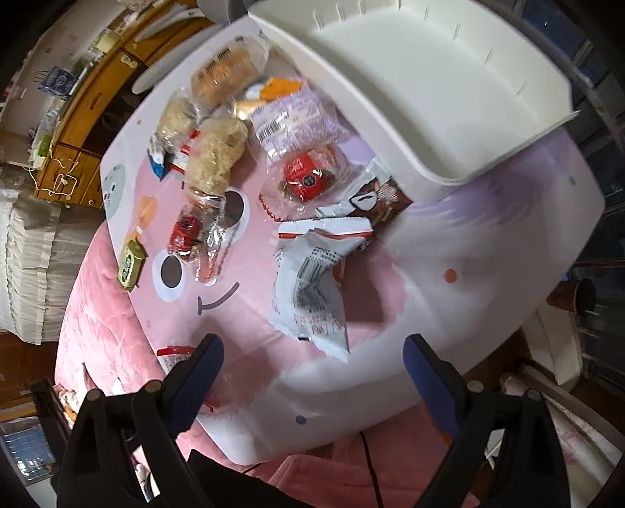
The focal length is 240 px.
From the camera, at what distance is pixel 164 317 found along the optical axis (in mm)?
272

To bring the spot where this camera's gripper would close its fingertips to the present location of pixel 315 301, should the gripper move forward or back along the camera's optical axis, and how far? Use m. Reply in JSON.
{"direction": "forward", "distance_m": 0.031}

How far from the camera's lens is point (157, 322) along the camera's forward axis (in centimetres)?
27.6

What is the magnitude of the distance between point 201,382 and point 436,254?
0.202 metres

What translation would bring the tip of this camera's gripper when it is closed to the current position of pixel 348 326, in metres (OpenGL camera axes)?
(0.031, -0.016, -0.085)

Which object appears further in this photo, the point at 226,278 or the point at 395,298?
the point at 226,278

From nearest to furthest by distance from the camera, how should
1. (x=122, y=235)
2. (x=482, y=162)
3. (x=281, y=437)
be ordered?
(x=482, y=162) < (x=281, y=437) < (x=122, y=235)

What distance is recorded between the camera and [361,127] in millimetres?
175

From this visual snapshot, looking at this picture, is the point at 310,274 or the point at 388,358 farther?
the point at 388,358

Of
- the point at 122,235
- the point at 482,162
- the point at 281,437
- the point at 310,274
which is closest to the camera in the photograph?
the point at 310,274

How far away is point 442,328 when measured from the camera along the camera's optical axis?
194mm

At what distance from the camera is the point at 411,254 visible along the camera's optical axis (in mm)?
200

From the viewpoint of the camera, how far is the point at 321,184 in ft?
0.622

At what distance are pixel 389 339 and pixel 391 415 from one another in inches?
3.44

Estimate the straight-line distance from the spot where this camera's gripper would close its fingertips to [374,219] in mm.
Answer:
113

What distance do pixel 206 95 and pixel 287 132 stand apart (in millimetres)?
122

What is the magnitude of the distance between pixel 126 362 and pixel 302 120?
28.05 inches

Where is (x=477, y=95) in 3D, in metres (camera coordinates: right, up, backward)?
(0.189, 0.202, -0.170)

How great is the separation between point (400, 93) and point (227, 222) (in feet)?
0.777

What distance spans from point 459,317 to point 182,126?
37.0cm

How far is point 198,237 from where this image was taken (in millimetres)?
230

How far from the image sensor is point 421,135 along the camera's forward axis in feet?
0.627

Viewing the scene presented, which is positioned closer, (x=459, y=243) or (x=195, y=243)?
(x=459, y=243)

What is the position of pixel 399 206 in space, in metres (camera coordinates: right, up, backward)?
(0.075, 0.055, -0.196)

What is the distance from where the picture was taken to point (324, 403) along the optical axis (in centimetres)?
22.1

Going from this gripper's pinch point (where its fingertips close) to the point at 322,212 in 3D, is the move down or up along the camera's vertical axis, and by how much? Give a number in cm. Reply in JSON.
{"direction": "up", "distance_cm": 8.6}

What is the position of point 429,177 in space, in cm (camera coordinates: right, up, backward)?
(6.5, 5.1, -11.5)
